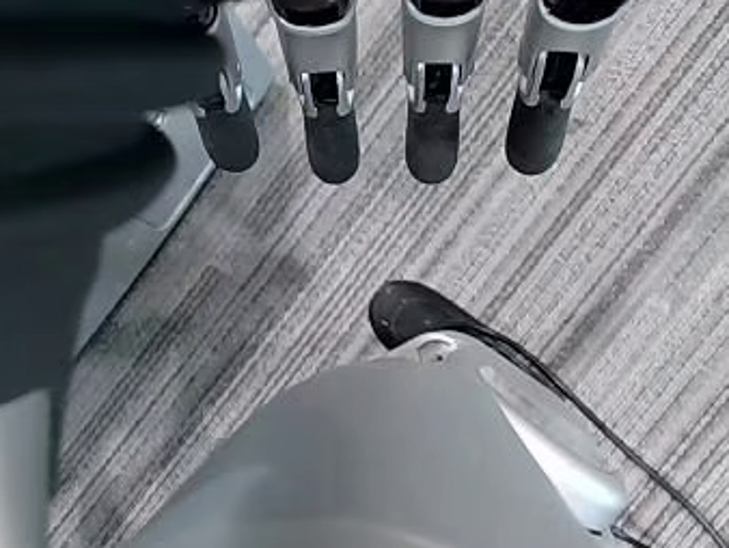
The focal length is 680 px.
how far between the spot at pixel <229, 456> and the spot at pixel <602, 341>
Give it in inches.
18.6 inches
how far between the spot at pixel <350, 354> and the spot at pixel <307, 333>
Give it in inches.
1.6 inches
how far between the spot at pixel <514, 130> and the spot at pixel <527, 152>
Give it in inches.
0.3 inches
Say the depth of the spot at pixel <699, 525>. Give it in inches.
20.7 inches
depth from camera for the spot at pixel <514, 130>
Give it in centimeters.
18.1 centimeters
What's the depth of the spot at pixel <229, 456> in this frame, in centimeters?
12.2 centimeters
